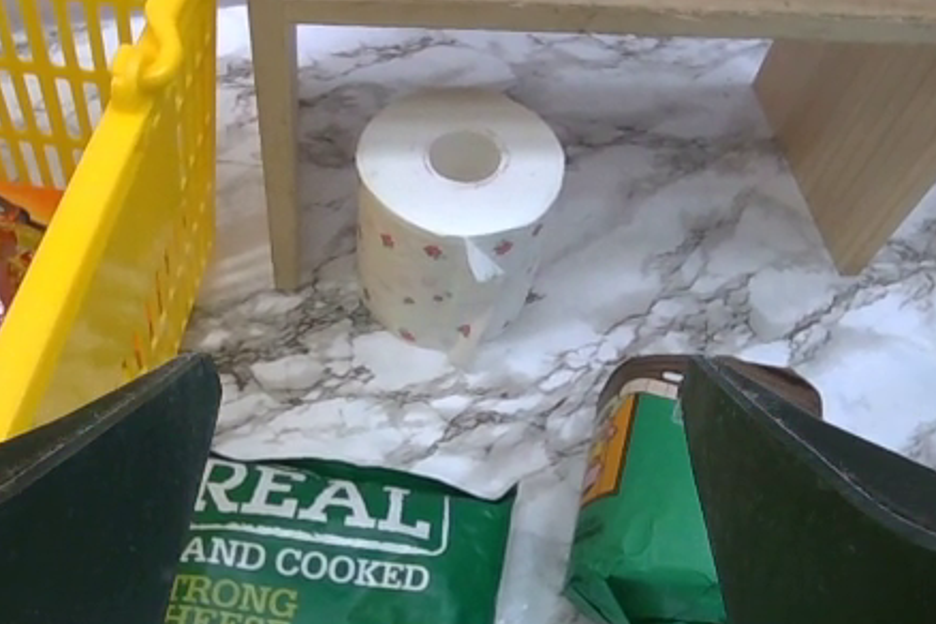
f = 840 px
- Tool tip moves 2 cm along its heading. Still short of the dark green package at (332,620) afterwards?
A. Yes
B. No
- A. Yes
- For alignment with the dark green package at (332,620), what lateral step should the arm take?
A. right: 6.0 cm
B. left: 6.0 cm
- B. left: 6.0 cm
- How far is the roll at (460,165) from the end of the gripper fingers?
A. 31.6 cm
B. 7.9 cm
C. 3.9 cm
D. 15.8 cm
- A. 31.6 cm
